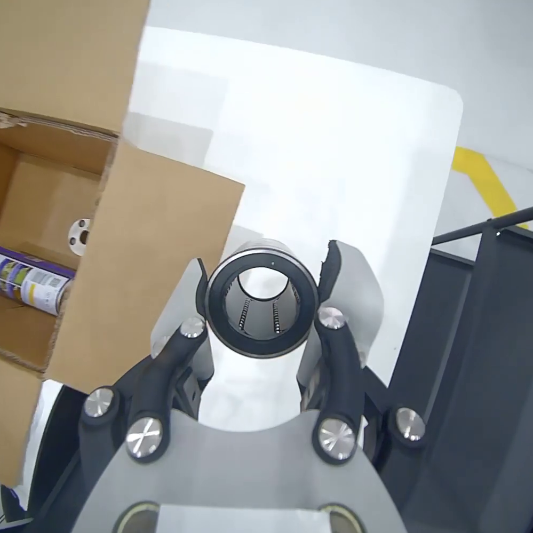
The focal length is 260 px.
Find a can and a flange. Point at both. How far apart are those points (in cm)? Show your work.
Can: pixel (22, 279), depth ≈ 32.3 cm
Flange: pixel (78, 237), depth ≈ 36.1 cm
Difference in the image plane ≈ 7.9 cm
Depth difference = 36.1 - 32.3 = 3.8 cm
Distance = √(difference in the image plane² + depth difference²) = √(7.9² + 3.8²) = 8.8 cm
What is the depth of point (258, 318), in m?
0.12
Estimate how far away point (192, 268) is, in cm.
11.4
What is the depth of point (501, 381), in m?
0.51
